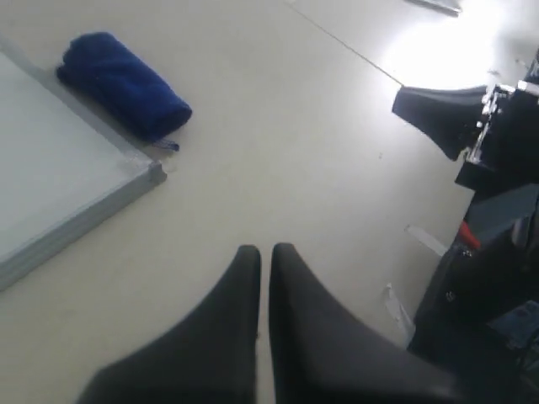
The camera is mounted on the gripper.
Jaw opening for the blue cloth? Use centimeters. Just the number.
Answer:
6.8
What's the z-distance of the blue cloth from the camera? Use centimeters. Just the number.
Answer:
46.4
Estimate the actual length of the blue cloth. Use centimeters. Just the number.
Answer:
14.9
